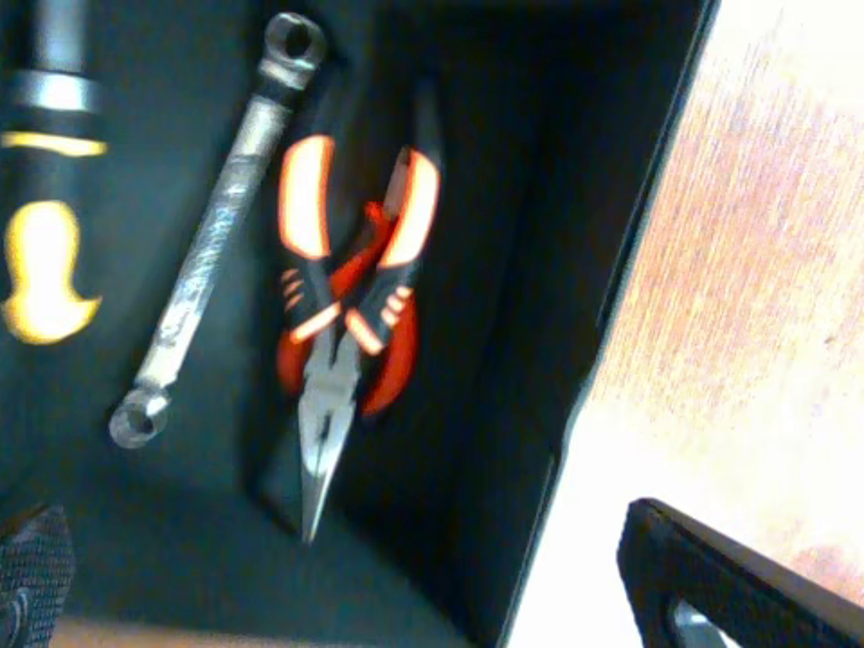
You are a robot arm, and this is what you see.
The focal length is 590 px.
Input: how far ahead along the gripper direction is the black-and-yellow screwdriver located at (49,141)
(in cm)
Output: Estimated 11.4 cm.
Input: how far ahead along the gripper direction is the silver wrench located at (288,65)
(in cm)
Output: Estimated 13.5 cm.
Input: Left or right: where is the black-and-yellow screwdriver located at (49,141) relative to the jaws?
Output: Confirmed: left.
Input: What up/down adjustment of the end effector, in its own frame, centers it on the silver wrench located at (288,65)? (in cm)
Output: The up/down offset of the silver wrench located at (288,65) from the tool axis, in the end effector's frame, is 6.4 cm up.
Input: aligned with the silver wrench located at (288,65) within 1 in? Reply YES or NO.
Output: NO
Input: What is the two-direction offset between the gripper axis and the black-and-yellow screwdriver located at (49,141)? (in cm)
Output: It's 9.2 cm left and 4.4 cm up in the gripper's frame.
